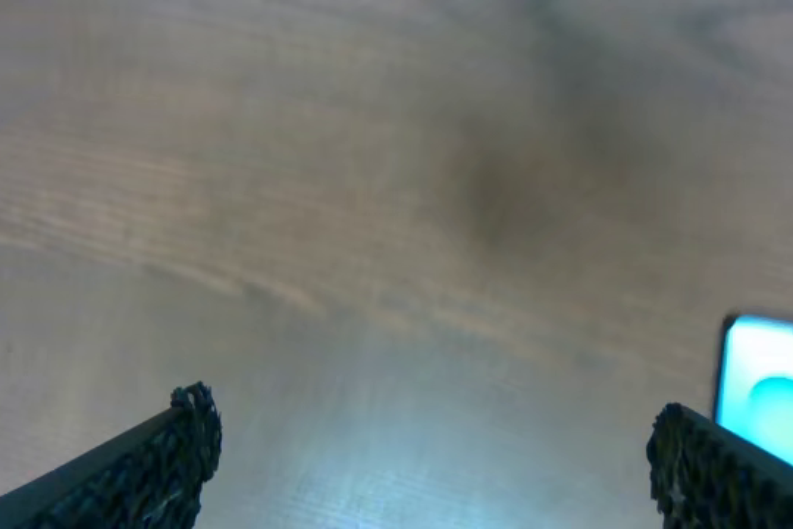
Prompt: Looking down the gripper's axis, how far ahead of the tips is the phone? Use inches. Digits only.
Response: 5.7

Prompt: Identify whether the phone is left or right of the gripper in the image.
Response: right

